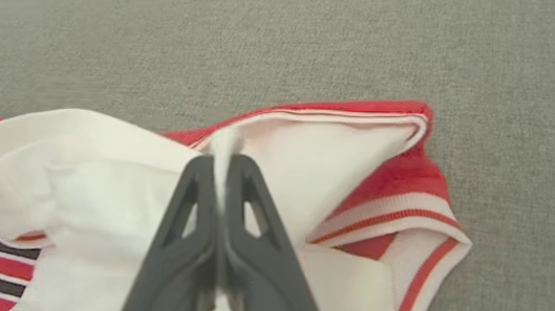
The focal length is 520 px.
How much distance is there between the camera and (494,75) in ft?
0.726

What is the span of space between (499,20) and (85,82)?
0.697 ft

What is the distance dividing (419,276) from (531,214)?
0.045 m

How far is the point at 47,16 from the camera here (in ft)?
1.140

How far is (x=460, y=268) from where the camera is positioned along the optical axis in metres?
0.168

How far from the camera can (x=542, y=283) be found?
0.527ft

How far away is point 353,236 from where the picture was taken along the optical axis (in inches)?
6.54

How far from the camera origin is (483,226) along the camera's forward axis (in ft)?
0.576

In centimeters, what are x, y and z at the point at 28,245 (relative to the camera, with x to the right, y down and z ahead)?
(-9.8, 3.6, 19.9)

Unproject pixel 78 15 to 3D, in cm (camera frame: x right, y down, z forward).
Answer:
(-13.7, -9.7, 34.1)

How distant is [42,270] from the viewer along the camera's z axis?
18.8cm

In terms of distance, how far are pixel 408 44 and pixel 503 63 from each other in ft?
0.137

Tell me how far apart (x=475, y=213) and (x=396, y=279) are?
1.54 inches

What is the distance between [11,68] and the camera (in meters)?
0.301

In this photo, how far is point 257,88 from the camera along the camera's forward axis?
24.1 cm

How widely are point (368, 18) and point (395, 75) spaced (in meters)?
0.052

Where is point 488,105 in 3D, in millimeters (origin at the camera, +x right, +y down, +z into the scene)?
(83, -20, 210)
